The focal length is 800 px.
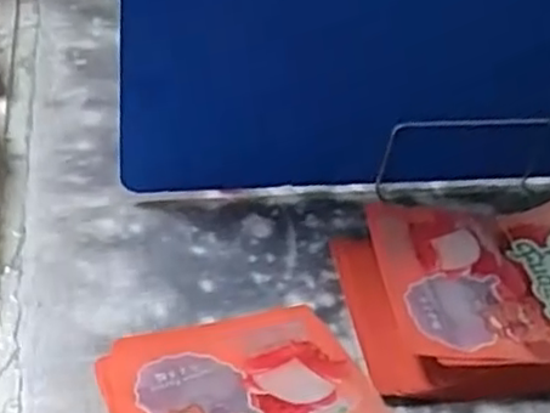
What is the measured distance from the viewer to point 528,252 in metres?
0.65

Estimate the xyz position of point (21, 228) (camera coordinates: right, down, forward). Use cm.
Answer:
(-21.0, 1.9, 64.5)

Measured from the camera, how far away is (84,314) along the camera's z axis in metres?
0.59

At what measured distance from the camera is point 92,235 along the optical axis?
657 millimetres

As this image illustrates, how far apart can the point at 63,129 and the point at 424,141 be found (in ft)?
1.10

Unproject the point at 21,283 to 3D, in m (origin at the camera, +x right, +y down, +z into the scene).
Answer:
(-0.198, 0.060, 0.604)

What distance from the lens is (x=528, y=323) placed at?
0.59m

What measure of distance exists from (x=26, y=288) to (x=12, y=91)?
0.28 metres

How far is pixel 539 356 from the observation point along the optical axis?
1.851ft

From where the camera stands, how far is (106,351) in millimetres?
554

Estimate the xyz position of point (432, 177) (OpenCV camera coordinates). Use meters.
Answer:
(0.144, -0.025, 0.756)

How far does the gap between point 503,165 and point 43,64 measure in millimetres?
479

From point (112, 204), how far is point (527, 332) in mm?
351

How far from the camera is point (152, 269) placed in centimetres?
63.1

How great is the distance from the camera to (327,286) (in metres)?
0.65

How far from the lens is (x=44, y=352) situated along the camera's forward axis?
1.815ft

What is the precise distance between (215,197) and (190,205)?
0.03 meters

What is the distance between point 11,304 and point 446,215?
359mm
